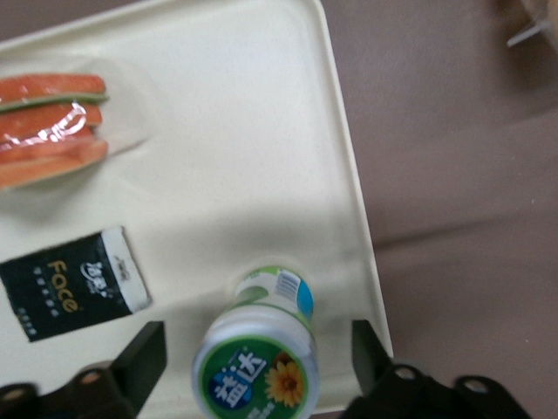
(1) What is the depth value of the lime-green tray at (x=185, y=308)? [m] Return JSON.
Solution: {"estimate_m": null}
(2) How far is the point at (x=28, y=208) from me, looking through this camera? [m] Return JSON.
Solution: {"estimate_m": 0.223}
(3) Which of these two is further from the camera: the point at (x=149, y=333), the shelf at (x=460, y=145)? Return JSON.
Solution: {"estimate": null}
